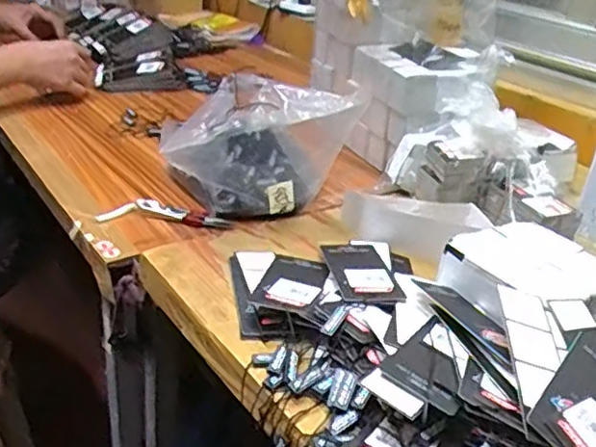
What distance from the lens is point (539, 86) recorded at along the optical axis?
3.096ft

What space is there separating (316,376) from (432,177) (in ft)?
0.948

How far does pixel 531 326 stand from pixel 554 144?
1.253 feet

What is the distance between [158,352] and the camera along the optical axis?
0.619 meters

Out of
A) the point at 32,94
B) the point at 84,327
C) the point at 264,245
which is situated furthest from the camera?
the point at 84,327

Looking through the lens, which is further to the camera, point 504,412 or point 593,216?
point 593,216

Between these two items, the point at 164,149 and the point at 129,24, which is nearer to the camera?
the point at 164,149

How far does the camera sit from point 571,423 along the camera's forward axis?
0.372 metres

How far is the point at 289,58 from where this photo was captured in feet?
4.488

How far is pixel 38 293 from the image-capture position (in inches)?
38.12

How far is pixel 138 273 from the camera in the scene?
0.552 metres

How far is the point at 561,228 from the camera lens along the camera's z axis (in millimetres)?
595

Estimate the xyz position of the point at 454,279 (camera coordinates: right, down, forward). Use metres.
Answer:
(0.127, 0.046, 0.517)

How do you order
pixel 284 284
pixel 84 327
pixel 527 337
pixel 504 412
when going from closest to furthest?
pixel 504 412 → pixel 527 337 → pixel 284 284 → pixel 84 327

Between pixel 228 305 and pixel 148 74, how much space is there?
25.68 inches

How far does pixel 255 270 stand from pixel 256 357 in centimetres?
11.2

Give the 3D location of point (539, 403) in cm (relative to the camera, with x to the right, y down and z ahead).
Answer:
(14.2, 10.5, 37.5)

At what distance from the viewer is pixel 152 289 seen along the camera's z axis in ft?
1.774

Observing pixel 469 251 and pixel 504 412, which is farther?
pixel 469 251

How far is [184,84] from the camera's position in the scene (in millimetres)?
1057

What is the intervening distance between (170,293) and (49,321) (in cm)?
61.3

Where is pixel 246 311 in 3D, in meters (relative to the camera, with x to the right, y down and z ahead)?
(-0.039, 0.067, 0.485)

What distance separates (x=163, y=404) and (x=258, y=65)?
2.850ft
